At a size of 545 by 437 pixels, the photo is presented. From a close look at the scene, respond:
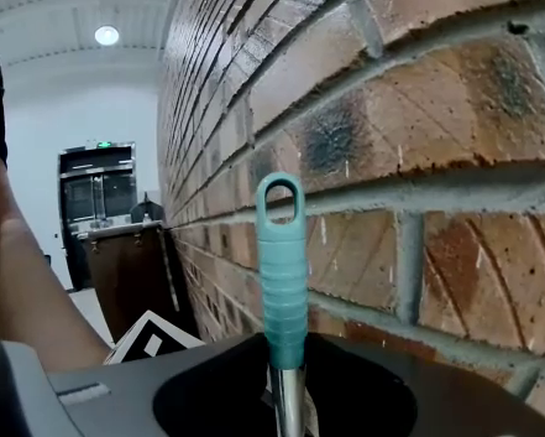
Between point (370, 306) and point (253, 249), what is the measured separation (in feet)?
0.397

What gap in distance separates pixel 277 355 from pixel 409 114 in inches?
5.09

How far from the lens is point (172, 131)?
772 mm

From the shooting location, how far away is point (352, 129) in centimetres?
8.2

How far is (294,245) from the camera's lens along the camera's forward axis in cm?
8.9

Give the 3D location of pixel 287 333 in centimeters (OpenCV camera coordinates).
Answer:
(0.7, 5.9, 8.5)

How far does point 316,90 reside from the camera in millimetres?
97

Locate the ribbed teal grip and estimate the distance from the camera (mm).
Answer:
[281, 265], 88 mm

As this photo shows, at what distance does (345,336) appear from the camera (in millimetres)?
91

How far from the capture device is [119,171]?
3752 millimetres

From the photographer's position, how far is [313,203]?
108 mm

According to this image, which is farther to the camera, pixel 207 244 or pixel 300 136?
pixel 207 244

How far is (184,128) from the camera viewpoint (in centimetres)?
47.8

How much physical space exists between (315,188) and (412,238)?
5.8 cm

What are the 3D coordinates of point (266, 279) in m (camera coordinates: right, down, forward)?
(-0.003, 0.030, 0.090)

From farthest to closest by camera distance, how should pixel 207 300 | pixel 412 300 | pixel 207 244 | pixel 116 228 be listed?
1. pixel 116 228
2. pixel 207 300
3. pixel 207 244
4. pixel 412 300

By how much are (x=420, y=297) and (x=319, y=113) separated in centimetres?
10.5

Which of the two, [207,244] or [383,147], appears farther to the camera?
[207,244]
